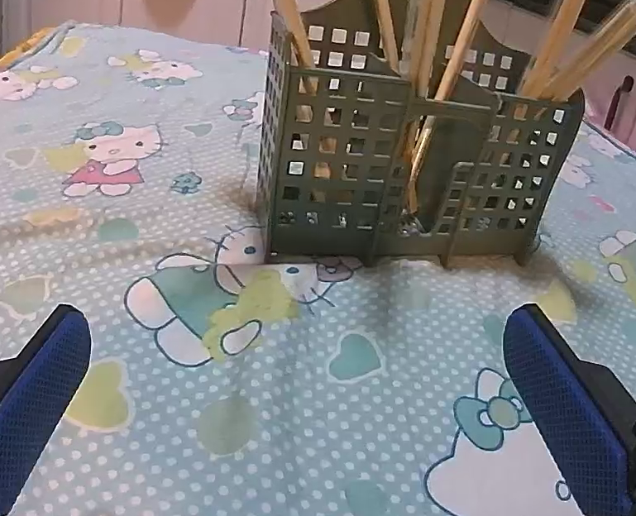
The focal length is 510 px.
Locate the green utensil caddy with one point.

(411, 150)

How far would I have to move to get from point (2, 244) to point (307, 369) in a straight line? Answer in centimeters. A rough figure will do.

17 centimetres.

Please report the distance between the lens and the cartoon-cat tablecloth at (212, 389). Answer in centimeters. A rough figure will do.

19 centimetres.

